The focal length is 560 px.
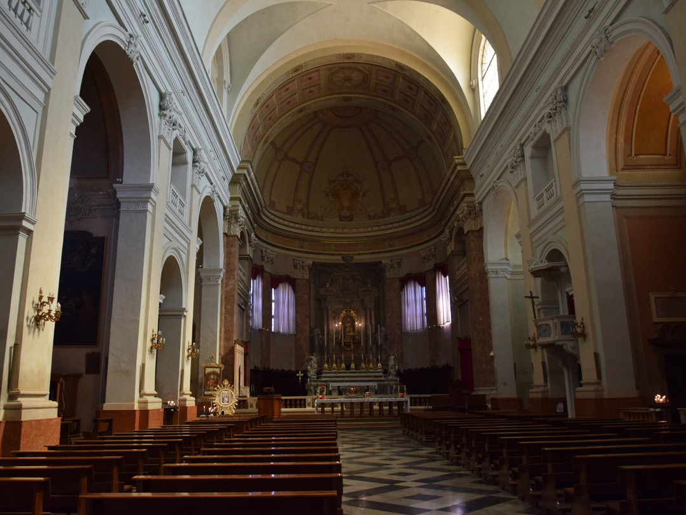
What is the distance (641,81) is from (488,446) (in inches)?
341

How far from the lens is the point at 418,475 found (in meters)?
6.43

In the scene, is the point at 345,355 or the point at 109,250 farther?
the point at 345,355

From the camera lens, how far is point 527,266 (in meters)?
14.0

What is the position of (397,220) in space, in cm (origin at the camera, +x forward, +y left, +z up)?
(2706, -260, 179)

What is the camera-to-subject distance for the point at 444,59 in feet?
59.9

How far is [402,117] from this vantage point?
77.7ft

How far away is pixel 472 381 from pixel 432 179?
9583mm

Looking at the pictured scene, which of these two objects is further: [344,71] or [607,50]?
[344,71]

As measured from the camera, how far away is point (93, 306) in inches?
408

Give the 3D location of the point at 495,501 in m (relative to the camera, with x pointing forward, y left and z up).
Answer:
(4.95, -1.34, -2.14)

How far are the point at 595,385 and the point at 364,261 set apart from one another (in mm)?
17779

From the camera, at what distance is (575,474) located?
12.2 feet

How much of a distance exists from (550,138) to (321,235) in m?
15.3

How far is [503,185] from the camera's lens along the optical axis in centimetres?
1588

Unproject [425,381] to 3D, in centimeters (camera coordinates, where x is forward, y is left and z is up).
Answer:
(2448, -356, -537)

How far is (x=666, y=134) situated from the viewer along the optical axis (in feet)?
36.8

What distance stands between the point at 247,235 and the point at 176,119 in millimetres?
9793

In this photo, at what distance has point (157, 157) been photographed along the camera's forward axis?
1101cm

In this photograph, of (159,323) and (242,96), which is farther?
(242,96)

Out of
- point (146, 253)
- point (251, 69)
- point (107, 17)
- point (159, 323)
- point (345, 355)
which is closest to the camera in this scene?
point (107, 17)

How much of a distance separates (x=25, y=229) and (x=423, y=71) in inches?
633

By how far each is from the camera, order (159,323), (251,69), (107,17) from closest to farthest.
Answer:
(107,17) → (159,323) → (251,69)
